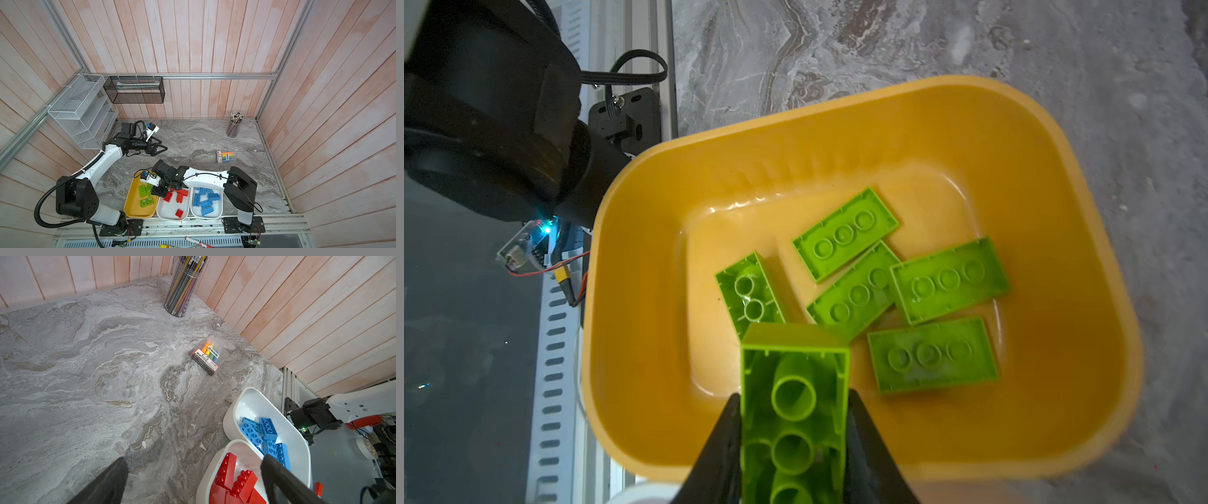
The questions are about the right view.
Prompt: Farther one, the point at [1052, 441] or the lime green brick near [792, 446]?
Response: From the camera's viewpoint, the farther of the point at [1052, 441] and the lime green brick near [792, 446] is the point at [1052, 441].

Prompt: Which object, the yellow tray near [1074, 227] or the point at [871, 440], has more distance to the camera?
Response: From the camera's viewpoint, the farther of the yellow tray near [1074, 227] and the point at [871, 440] is the yellow tray near [1074, 227].

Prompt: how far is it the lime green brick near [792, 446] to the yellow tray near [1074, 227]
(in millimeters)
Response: The Euclidean distance from the lime green brick near [792, 446] to the yellow tray near [1074, 227] measures 140 millimetres.

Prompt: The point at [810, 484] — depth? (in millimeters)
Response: Relative to the camera, the point at [810, 484] sits at a depth of 80 millimetres.

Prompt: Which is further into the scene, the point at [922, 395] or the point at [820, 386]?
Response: For the point at [922, 395] versus the point at [820, 386], the deeper object is the point at [922, 395].

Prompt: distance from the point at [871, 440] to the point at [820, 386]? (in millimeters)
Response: In the real scene, the point at [871, 440] and the point at [820, 386] are separated by 18 millimetres, point to point.

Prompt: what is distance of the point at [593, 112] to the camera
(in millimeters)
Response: From the look of it, the point at [593, 112] is 269 millimetres from the camera.

